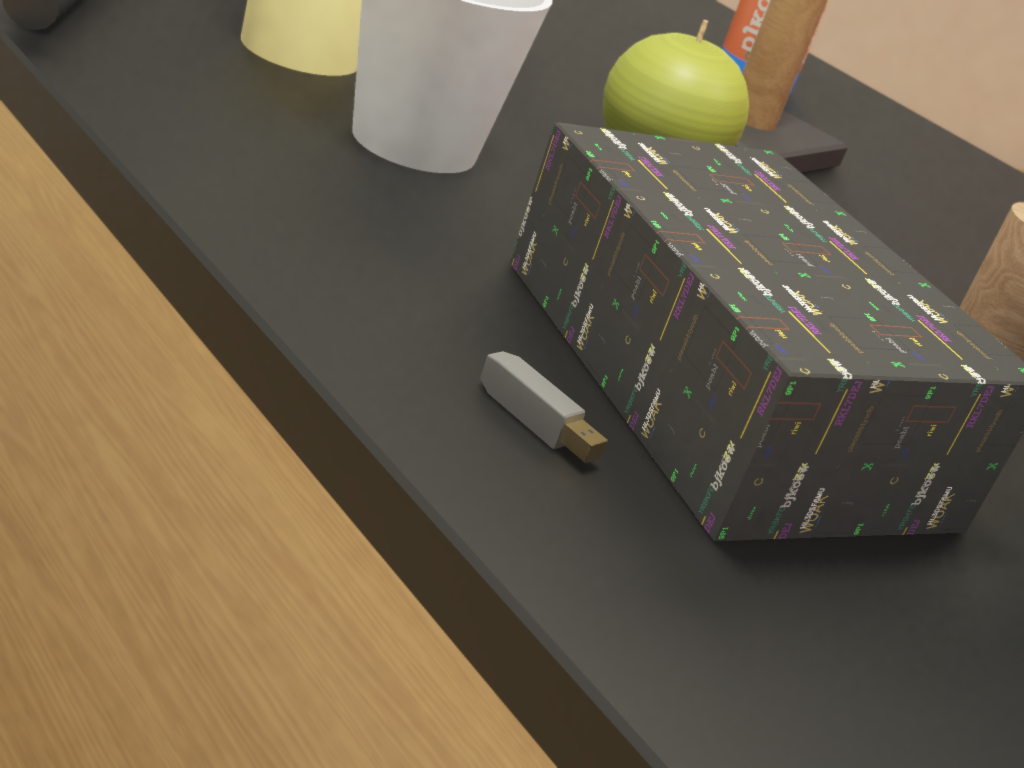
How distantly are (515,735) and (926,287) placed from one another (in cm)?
101.7

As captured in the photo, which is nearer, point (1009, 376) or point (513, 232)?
point (1009, 376)

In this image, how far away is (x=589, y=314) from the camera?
0.466 m

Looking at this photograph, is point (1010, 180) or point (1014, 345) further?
point (1010, 180)

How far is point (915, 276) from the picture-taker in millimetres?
462

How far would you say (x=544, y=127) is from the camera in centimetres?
67.1

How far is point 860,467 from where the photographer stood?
40.3 cm

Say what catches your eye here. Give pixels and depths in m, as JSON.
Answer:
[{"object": "box", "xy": [766, 340], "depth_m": 0.382}]

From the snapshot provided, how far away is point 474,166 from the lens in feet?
1.965

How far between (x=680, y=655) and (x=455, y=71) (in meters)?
0.290

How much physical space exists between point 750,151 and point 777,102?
0.203 m

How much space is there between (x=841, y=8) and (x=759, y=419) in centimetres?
354.0

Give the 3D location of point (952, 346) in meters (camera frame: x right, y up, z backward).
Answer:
(0.139, 0.012, -0.418)

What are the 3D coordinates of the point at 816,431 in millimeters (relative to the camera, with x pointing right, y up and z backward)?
(89, -14, -386)

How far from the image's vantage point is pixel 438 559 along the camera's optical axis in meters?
0.370

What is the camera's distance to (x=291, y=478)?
5.385 ft

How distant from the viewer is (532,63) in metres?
0.758

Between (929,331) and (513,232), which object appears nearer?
(929,331)
